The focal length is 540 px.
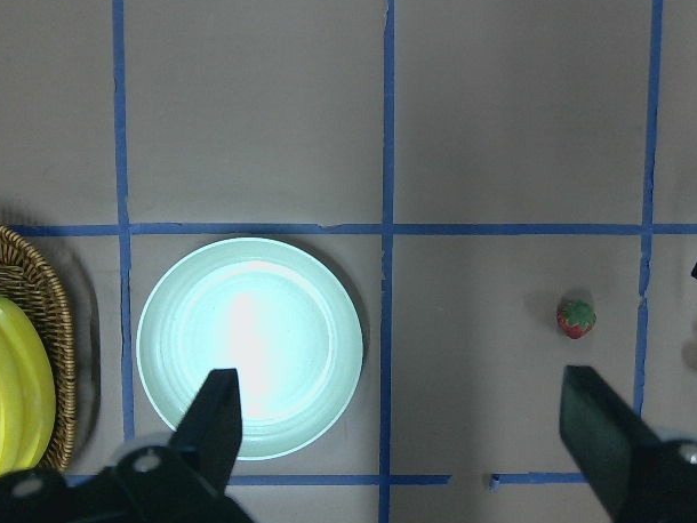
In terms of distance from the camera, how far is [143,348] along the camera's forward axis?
1.570 ft

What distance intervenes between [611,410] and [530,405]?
40.9 centimetres

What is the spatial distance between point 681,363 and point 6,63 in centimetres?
67.5

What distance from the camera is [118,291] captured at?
1.615 ft

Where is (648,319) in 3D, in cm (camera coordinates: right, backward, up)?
(28.0, -49.3, -5.4)

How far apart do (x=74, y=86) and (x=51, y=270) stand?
165 millimetres

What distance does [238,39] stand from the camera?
47.2cm

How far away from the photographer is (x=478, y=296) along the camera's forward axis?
0.490 metres

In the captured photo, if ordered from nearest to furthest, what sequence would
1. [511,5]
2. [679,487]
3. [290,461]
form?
[679,487] → [511,5] → [290,461]

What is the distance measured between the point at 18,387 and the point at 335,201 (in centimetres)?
30.2

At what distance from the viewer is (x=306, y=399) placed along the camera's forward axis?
49.1cm

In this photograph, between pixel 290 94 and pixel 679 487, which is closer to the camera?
pixel 679 487

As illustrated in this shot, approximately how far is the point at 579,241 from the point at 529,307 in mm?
76

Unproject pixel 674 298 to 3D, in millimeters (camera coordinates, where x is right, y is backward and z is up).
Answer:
(304, -491, -35)

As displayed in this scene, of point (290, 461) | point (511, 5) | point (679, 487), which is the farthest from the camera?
point (290, 461)

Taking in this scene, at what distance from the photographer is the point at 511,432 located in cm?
50.2

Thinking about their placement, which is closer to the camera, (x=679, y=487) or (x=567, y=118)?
(x=679, y=487)

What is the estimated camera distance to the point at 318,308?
1.583ft

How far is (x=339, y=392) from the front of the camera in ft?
1.589

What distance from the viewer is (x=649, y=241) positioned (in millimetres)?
486

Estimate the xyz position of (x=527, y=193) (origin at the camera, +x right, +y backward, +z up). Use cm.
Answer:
(16.3, -48.2, 6.2)

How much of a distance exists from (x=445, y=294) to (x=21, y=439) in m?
0.375

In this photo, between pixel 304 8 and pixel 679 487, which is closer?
pixel 679 487
